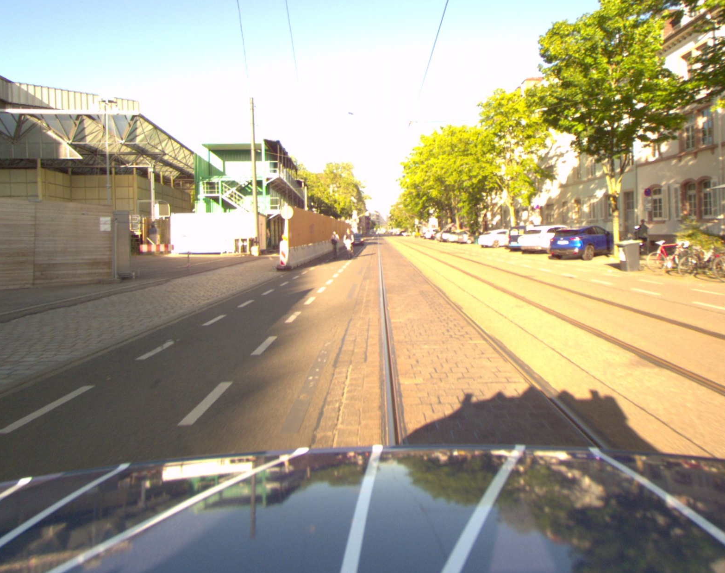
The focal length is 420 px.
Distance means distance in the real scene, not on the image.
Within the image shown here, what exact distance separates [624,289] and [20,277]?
51.5 feet

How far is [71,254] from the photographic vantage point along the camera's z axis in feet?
42.5

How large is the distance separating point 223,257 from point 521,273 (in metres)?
20.0

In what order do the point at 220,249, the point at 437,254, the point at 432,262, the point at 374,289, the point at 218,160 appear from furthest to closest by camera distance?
the point at 218,160, the point at 220,249, the point at 437,254, the point at 432,262, the point at 374,289

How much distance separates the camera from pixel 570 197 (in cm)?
3172

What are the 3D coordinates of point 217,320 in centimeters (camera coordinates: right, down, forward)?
(-290, 65, 879)

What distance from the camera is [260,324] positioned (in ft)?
26.9

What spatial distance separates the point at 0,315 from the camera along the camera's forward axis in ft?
30.3

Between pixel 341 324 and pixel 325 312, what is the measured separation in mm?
1282

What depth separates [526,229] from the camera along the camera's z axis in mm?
24788

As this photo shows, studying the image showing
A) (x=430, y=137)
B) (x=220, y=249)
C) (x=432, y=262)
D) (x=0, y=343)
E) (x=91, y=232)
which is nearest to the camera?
(x=0, y=343)

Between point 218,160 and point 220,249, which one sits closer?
point 220,249

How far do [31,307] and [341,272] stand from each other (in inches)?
406

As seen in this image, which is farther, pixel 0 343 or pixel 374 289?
pixel 374 289

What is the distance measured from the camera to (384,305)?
892cm

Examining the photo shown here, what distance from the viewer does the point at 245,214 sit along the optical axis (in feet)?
97.3

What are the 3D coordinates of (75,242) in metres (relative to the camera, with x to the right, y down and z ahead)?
(-8.59, -1.37, 12.95)

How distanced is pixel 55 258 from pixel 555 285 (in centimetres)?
1404

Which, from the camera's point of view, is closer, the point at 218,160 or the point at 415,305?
the point at 415,305

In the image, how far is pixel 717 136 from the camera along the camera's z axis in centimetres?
1723

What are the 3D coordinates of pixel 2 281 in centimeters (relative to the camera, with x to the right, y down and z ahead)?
(-966, -19, 1181)

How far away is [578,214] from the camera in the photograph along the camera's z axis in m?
30.9

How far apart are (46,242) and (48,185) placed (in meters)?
21.0
